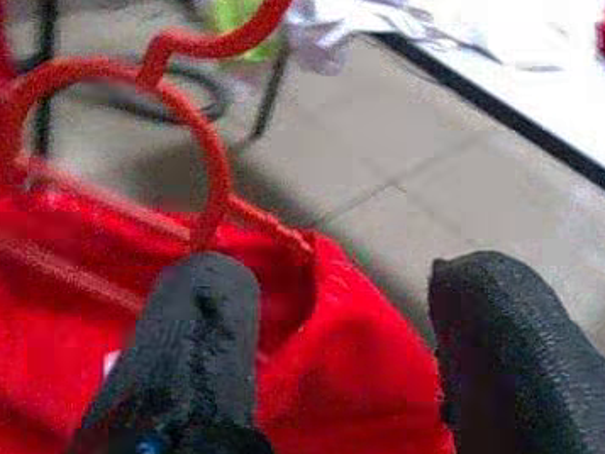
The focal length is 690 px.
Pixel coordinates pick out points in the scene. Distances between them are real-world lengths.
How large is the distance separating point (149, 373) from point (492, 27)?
54.4 cm

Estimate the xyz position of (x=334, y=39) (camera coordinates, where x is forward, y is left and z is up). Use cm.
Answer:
(56.1, -2.7, 15.6)

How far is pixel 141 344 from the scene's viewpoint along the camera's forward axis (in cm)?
7.3

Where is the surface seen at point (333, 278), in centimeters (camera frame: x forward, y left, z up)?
(22.1, -1.0, -1.7)

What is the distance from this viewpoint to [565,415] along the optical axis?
0.206 ft

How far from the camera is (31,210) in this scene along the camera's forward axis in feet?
0.79

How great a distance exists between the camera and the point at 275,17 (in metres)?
0.18

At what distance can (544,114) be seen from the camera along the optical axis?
0.51 metres

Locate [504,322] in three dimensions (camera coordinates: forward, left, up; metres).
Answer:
(0.076, -0.023, -0.011)

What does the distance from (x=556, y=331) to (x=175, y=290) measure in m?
0.04

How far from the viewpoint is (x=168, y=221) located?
0.24 m

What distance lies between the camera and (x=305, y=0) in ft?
1.81

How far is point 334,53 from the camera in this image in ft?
1.90

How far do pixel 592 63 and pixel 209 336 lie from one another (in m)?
0.63

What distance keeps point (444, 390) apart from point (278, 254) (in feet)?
0.47

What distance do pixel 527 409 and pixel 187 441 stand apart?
0.03m

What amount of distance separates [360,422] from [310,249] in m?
0.06

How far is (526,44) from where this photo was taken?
1.868ft
